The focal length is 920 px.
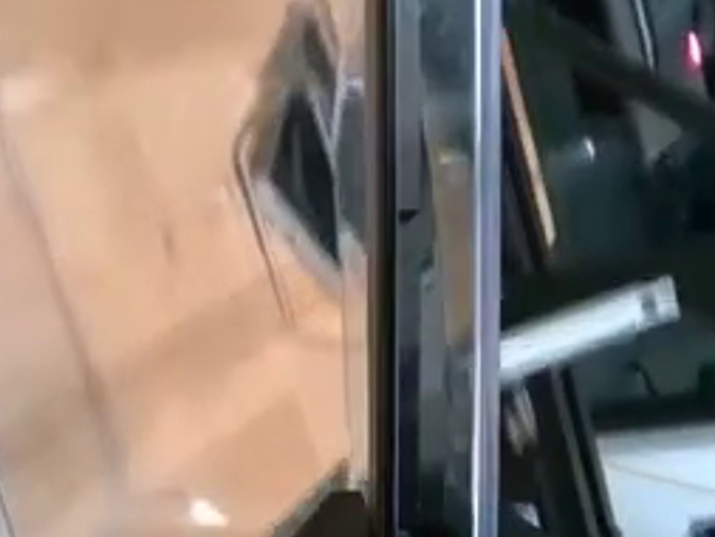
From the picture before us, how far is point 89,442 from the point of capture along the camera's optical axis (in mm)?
275

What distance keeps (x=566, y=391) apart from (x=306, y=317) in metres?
0.33

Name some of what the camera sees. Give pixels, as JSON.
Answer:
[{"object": "dark grey jewel case", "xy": [430, 185]}]

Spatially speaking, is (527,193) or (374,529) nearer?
(374,529)

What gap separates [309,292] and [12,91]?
172 millimetres

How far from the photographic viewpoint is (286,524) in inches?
14.30

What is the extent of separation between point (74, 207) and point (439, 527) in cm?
23.8

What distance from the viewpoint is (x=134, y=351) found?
303mm

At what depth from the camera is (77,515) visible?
0.26 meters

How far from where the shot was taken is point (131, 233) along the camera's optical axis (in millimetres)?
314

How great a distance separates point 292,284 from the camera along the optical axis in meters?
0.40

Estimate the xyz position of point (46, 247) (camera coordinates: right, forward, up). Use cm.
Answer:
(-9.6, 27.7, 0.6)

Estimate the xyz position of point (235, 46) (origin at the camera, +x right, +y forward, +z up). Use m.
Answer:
(-0.053, 0.400, 0.094)

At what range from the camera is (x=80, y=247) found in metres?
0.29

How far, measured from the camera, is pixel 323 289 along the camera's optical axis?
425 millimetres

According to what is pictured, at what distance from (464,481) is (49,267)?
226 millimetres
